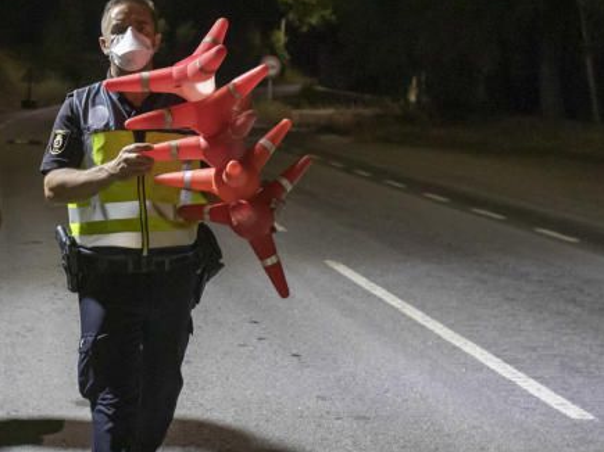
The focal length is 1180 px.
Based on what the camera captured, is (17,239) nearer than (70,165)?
No

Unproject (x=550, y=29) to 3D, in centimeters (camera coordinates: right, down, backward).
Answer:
(691, -553, -3389)

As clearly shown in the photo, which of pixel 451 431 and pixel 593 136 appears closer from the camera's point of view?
pixel 451 431

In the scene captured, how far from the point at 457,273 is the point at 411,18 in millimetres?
26477

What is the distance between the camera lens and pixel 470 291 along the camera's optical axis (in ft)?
31.1

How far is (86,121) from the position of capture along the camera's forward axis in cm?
409

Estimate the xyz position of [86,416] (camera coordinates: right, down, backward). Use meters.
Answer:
(-1.05, 0.93, -5.72)

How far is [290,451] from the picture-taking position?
210 inches

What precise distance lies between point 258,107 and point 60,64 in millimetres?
24366

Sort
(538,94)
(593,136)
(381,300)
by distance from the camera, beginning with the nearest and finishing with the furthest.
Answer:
(381,300)
(593,136)
(538,94)

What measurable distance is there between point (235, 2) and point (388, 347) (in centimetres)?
7172

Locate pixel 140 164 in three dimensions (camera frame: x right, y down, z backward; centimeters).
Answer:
(-51, -20, -372)

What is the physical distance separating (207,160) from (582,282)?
6976mm

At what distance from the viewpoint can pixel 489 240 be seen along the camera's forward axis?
12.6 m

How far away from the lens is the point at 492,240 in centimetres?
1260

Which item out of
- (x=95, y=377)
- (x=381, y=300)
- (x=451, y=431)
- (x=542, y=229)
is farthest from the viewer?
(x=542, y=229)

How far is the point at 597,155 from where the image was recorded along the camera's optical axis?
2731 cm

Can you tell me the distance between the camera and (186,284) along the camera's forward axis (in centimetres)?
416

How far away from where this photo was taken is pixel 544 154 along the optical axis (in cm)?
2788

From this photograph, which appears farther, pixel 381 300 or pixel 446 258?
pixel 446 258

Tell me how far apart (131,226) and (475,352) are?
12.5 ft

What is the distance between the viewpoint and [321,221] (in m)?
13.9

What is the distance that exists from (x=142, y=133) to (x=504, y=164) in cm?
2084
